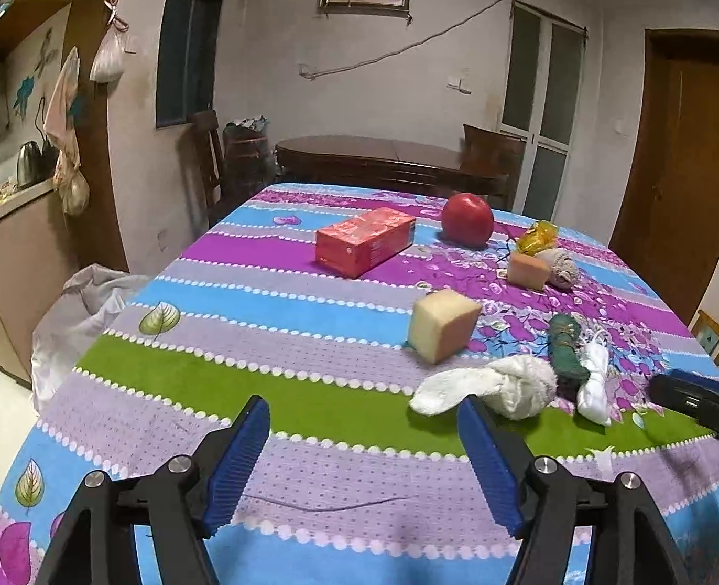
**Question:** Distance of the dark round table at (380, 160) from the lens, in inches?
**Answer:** 44.5

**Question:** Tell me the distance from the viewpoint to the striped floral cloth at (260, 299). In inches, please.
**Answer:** 11.6

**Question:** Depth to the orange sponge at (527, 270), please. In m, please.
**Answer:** 0.349

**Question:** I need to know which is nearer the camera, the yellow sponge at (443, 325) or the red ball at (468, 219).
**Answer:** yellow sponge

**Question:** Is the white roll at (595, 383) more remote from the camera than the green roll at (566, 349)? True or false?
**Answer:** False.

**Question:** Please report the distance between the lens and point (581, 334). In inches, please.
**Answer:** 11.1

